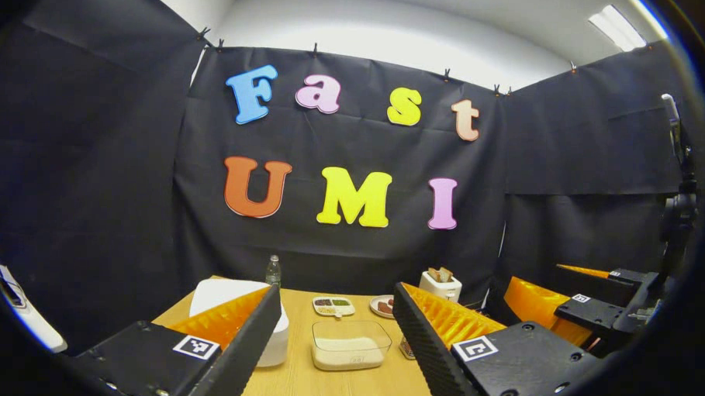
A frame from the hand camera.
[request] How far is the spot at pixel (310, 76) from where the picture was taken? Report lengths in centimetres. Use a full sentence.
[reply] The estimated depth of the spot at pixel (310, 76) from the camera is 107.1 cm.
[request] Is it the case that the spot at pixel (436, 272) is closer to the camera than the spot at pixel (393, 259)? Return a boolean.
[reply] True
[request] Camera-to-spot at pixel (420, 146) range? Report lengths in centimetres. Use a full sentence.
[reply] The spot at pixel (420, 146) lies at roughly 115.3 cm from the camera.
[request] Which one's further back, the spot at pixel (192, 181) or the spot at pixel (440, 189)? Use a full sentence.
[reply] Of the spot at pixel (192, 181) and the spot at pixel (440, 189), the one with the larger depth is the spot at pixel (440, 189).
[request] I want to know how far the spot at pixel (497, 263) is from the camera. Report lengths in centimetres. Use a full sentence.
[reply] The spot at pixel (497, 263) lies at roughly 111.8 cm from the camera.
